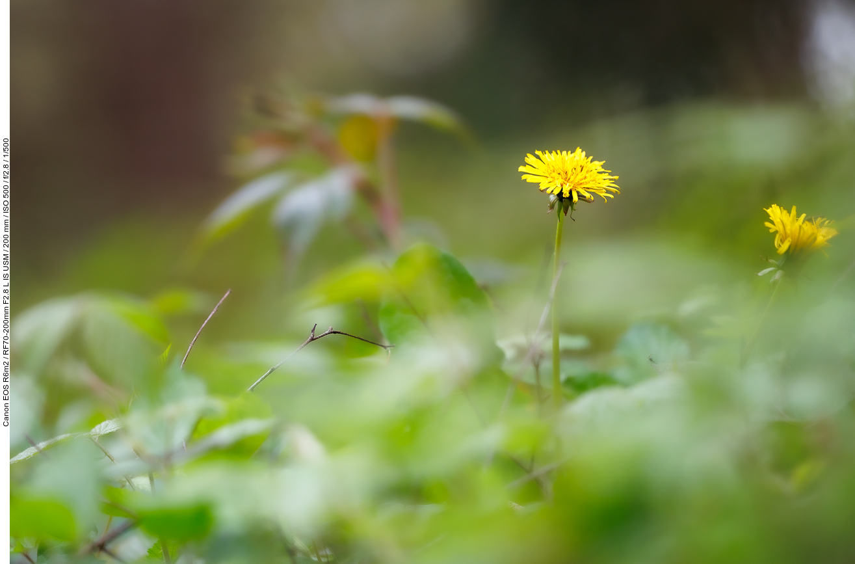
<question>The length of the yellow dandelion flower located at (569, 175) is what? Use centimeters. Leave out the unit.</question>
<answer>3.7</answer>
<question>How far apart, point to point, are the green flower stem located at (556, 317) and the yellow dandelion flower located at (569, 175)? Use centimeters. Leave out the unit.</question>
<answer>5.3</answer>
